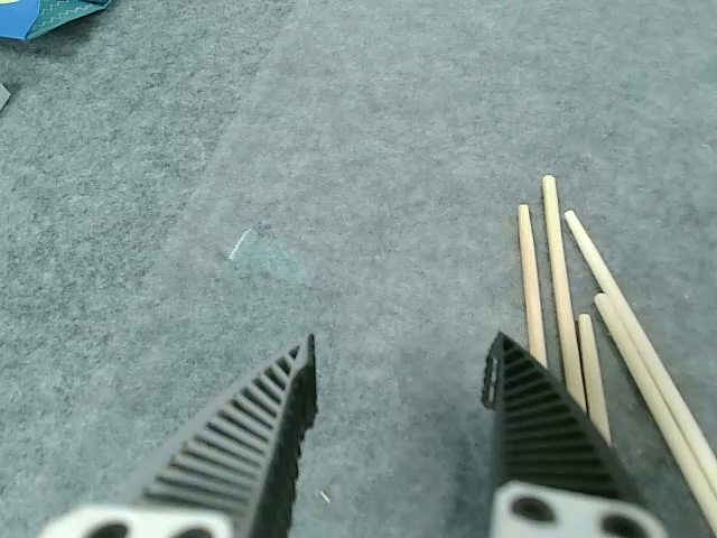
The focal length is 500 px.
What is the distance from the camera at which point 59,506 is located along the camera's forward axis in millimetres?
192

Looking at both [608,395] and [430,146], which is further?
[430,146]

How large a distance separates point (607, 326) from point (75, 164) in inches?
11.05

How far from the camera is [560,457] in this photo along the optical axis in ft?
0.29

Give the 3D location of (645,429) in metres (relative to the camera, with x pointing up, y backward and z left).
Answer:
(-0.056, -0.179, -0.102)

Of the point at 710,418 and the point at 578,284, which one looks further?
the point at 578,284

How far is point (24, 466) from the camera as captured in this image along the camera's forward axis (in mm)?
202

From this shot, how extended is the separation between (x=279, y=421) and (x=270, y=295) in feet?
0.43

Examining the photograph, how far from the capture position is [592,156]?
239mm

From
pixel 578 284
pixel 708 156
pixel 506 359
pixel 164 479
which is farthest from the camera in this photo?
pixel 708 156

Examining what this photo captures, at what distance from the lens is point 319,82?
0.953 feet

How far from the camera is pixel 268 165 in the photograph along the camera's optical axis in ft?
0.87

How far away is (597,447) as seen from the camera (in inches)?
3.49

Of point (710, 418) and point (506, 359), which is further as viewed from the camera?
point (710, 418)

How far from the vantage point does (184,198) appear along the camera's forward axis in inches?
10.25

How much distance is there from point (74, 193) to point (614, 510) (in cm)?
28.5

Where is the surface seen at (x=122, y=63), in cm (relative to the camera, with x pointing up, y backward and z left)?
(13.2, -32.5, 14.9)

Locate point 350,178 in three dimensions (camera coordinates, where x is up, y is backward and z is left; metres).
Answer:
(0.045, -0.252, 0.003)

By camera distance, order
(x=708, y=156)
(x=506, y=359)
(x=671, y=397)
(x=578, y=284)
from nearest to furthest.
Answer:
(x=506, y=359) → (x=671, y=397) → (x=578, y=284) → (x=708, y=156)

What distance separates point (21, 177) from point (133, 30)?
0.424 ft

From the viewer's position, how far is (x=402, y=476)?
0.18m

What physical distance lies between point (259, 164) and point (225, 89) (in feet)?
0.22
